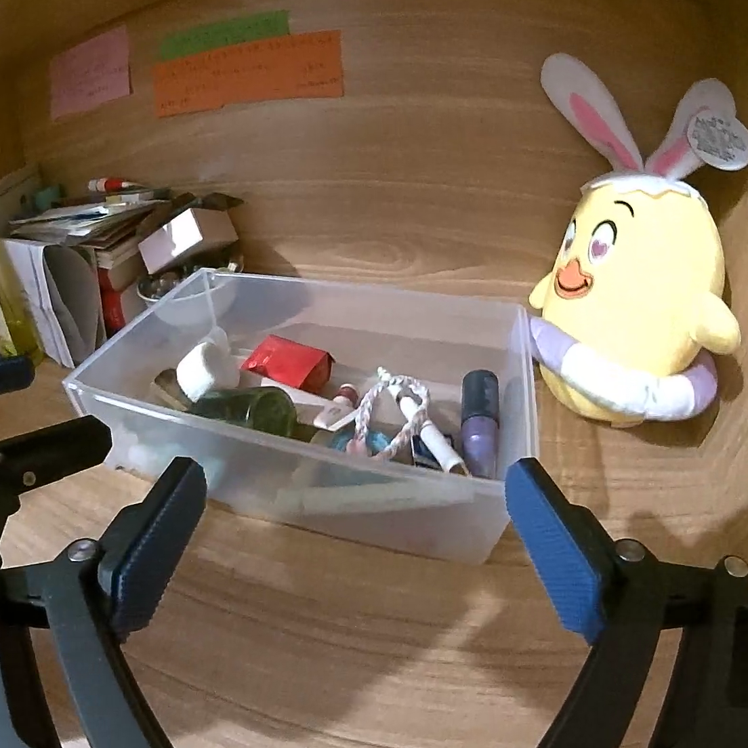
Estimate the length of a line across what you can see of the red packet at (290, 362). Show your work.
Real size ≈ 6.1 cm
Edges: (254, 351), (329, 375)
Apparent size = √((329 − 254)² + (375 − 351)²) = 79 px
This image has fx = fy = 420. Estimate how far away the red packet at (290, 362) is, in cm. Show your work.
Depth = focal length × real size / apparent size = 420 × 6.1 / 79 = 32.4 cm
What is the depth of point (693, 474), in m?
0.22
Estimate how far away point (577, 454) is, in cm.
25.3
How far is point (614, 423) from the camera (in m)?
0.26
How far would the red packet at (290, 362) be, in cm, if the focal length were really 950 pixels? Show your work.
Depth = focal length × real size / apparent size = 950 × 6.1 / 79 = 73.4 cm
